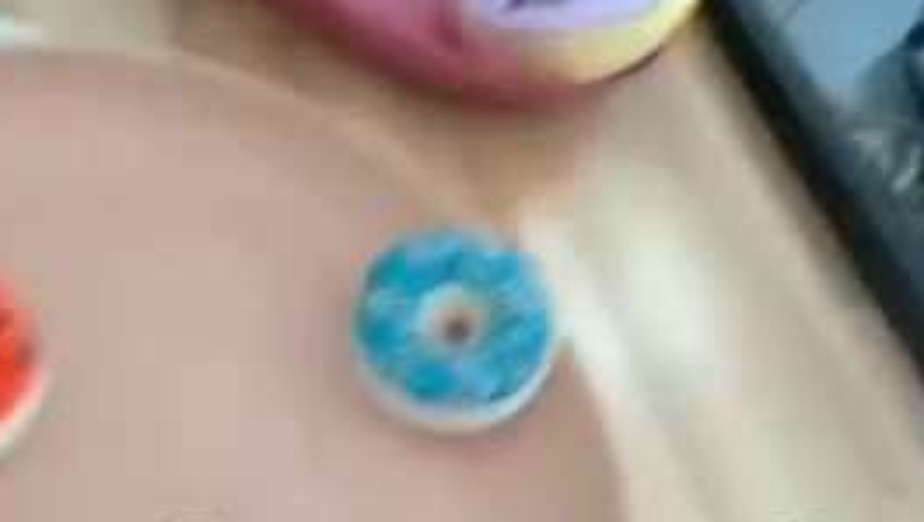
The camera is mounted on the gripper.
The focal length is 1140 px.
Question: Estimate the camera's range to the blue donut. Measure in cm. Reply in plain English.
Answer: The camera is 25.9 cm from the blue donut.

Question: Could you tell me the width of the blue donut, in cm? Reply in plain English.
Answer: Roughly 4.4 cm.

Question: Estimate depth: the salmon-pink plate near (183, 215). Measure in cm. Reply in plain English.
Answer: I'd estimate 26.7 cm.

